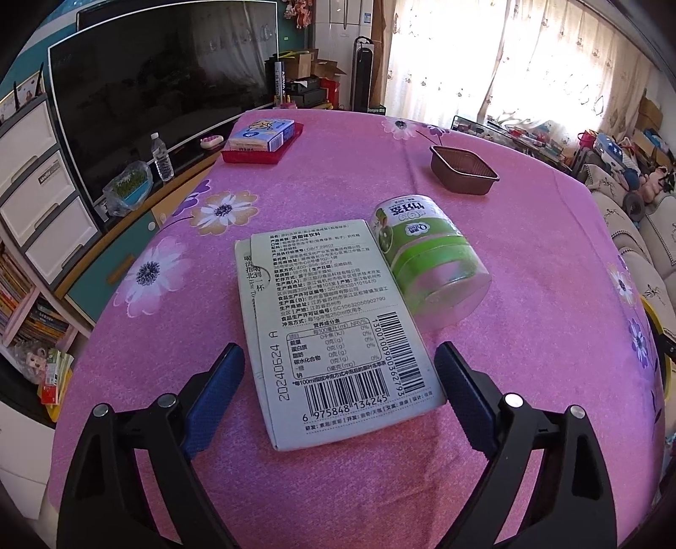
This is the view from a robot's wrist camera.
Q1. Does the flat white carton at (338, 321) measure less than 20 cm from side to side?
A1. Yes.

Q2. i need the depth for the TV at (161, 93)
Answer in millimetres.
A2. About 836 mm.

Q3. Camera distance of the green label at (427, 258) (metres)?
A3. About 0.120 m.

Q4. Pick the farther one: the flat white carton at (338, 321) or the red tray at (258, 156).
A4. The red tray.

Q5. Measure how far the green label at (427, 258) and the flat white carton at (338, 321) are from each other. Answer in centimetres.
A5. About 5.2 cm.

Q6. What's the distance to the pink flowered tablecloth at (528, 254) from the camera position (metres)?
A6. About 0.193 m.

